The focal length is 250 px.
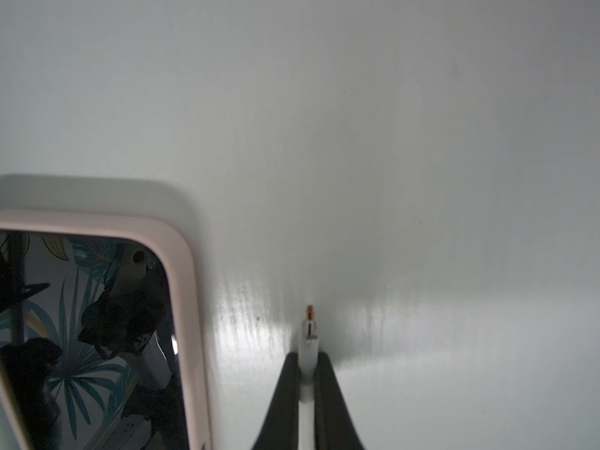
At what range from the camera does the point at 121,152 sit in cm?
7.8

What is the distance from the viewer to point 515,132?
0.224ft

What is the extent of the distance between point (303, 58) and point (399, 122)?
31 millimetres

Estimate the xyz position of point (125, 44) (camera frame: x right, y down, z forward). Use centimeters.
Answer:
(-4.8, -4.6, 6.9)

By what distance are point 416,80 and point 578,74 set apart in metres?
0.042

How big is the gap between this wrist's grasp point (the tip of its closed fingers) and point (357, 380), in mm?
20

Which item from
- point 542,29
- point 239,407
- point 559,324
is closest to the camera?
point 542,29

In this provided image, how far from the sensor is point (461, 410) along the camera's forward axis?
9.8cm

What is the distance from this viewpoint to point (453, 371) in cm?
9.3

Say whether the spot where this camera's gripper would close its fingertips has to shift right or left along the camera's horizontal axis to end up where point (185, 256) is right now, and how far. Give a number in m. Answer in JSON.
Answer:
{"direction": "left", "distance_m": 0.040}

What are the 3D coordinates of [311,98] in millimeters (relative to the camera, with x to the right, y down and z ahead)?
(3, -33, 70)

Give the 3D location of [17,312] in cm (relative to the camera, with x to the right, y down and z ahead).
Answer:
(-9.6, 2.8, 8.8)

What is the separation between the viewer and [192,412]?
0.095 meters

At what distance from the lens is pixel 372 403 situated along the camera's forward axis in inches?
3.93

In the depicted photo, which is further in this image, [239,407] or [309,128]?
[239,407]

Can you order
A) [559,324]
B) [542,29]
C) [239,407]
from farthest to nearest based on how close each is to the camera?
[239,407]
[559,324]
[542,29]

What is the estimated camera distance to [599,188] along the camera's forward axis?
7.1 cm

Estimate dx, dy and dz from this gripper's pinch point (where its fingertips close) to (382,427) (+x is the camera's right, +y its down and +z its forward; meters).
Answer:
(0.031, 0.027, 0.007)

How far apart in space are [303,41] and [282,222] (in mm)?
47

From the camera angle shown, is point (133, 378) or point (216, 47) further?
point (133, 378)

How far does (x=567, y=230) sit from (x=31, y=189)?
17.0 centimetres

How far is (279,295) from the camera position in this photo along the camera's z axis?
8.9 centimetres

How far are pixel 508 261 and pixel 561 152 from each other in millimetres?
32

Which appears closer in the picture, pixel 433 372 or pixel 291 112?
pixel 291 112

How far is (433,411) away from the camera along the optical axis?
0.099m

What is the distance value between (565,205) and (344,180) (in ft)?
0.217

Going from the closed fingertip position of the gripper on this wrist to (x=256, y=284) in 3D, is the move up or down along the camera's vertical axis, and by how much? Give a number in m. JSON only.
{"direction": "up", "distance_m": 0.030}
